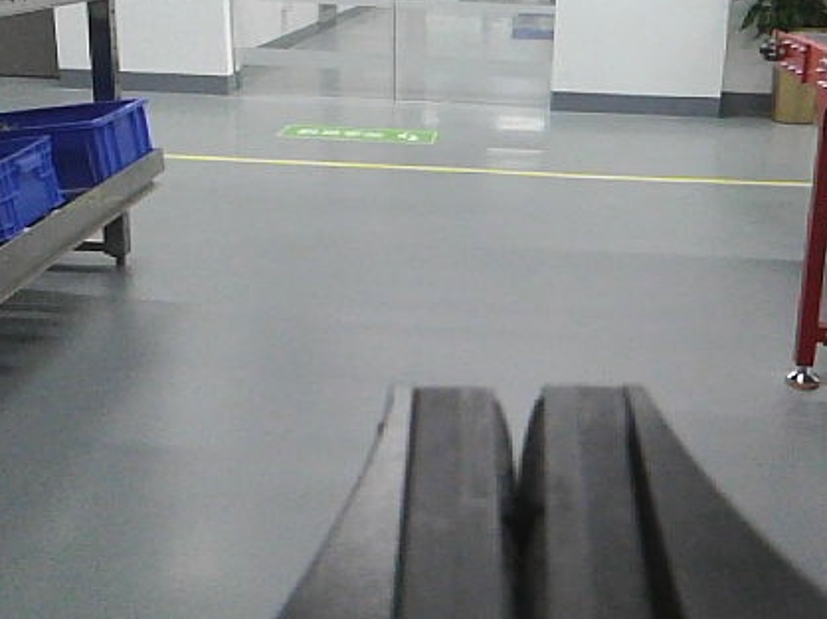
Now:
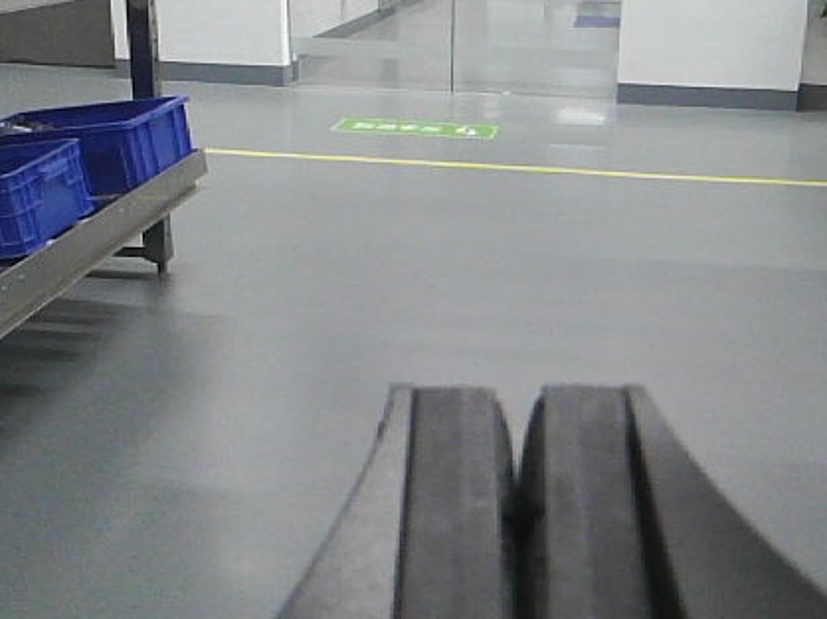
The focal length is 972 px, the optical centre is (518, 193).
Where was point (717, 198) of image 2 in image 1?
[643, 196]
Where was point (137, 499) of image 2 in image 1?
[114, 458]
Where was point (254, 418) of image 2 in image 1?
[217, 389]
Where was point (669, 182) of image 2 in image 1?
[599, 182]
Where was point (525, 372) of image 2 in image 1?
[466, 351]
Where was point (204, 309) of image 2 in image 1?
[164, 298]
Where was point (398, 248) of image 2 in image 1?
[346, 242]
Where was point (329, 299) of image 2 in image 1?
[282, 287]
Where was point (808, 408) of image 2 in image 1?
[717, 371]
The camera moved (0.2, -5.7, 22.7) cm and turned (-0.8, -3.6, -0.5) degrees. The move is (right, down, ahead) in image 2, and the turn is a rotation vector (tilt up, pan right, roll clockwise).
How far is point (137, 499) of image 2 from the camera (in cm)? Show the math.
Match in image 1: (114, 458)
Lens distortion: small
Corrected for the turn = (114, 458) rotated by (0.8, 3.6, 0.5) degrees = (183, 434)
Disparity in y = 434 − 499 = -65 px
Pixels from centre = 434 − 193 = 241 px
Depth = (focal length × move down − pixels from centre × move ahead) / disparity = (972 × (-5.7) − 241 × 22.7) / (-65) = (-5540.4 − 5470.7) / (-65) = -11011.1 / (-65) = 169.4 cm
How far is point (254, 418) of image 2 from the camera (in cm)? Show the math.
Match in image 1: (217, 389)
Lens distortion: small
Corrected for the turn = (217, 389) rotated by (0.8, 3.6, 0.5) degrees = (282, 369)
Disparity in y = 369 − 418 = -49 px
Pixels from centre = 369 − 193 = 176 px
Depth = (focal length × move down − pixels from centre × move ahead) / disparity = (972 × (-5.7) − 176 × 22.7) / (-49) = (-5540.4 − 3995.2) / (-49) = -9535.6 / (-49) = 194.6 cm
